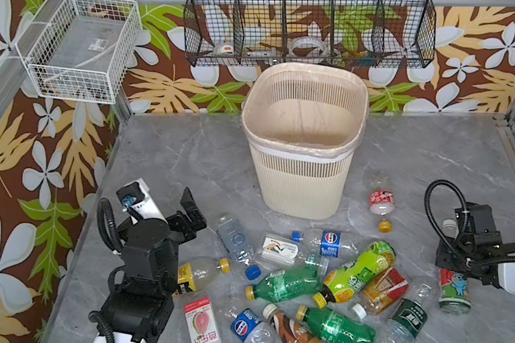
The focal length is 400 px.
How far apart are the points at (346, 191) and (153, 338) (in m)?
0.61
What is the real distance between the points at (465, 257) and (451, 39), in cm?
61.9
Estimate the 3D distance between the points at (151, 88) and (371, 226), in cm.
74.3
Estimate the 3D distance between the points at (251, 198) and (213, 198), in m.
0.10
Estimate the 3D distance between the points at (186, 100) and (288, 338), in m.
0.76
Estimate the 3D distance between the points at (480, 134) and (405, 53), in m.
0.34
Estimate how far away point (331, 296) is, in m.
0.84
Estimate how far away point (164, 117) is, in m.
1.25
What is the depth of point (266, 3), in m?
0.94
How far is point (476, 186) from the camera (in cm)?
106.8
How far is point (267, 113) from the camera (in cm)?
96.7
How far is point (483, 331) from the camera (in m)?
0.85
